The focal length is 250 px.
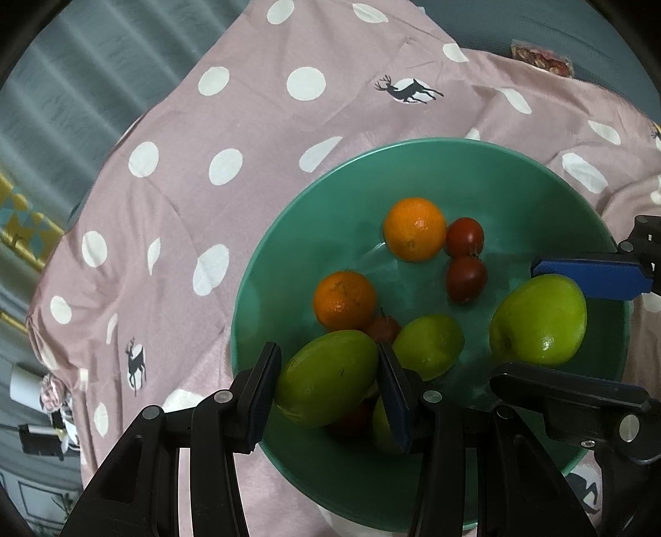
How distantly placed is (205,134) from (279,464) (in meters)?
0.48

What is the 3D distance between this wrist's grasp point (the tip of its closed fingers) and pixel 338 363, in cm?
3.5

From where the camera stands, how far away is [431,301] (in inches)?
6.70

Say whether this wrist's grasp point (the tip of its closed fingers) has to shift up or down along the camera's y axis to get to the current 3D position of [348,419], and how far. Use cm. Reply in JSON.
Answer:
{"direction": "down", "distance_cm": 4.4}

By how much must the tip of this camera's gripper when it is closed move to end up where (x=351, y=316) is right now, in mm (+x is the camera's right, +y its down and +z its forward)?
(15, -13, 31)

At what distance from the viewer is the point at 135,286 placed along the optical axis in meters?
0.39

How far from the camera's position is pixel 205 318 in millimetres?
258

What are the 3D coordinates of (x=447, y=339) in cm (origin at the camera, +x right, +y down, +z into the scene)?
(6.5, 3.1, 12.6)

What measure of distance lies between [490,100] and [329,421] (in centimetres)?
41.1

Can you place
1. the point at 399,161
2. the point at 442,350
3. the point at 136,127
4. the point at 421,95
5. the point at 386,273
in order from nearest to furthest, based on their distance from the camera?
the point at 442,350 → the point at 399,161 → the point at 386,273 → the point at 421,95 → the point at 136,127

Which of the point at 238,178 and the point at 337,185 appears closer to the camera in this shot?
the point at 337,185

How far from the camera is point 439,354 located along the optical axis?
12.3 centimetres

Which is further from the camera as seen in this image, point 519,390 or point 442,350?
point 442,350

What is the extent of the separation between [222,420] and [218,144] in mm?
445

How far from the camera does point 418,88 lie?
0.992ft

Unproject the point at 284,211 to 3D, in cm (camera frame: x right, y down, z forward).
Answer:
(-2.9, -4.6, 16.0)

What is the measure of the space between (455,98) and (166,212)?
516 millimetres

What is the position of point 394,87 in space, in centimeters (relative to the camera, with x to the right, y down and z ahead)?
(10.9, -31.9, 31.6)

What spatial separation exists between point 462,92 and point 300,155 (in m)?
0.28

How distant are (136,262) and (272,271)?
1.341 feet

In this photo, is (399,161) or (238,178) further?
(238,178)

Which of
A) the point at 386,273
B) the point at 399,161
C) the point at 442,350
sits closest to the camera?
the point at 442,350

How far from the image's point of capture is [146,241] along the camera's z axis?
38.5 centimetres

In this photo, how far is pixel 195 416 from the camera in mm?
63

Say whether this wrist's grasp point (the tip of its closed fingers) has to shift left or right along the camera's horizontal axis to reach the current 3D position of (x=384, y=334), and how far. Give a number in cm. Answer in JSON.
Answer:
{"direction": "right", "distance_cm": 3.5}

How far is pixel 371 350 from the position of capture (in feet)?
0.35

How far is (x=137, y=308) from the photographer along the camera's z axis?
347 millimetres
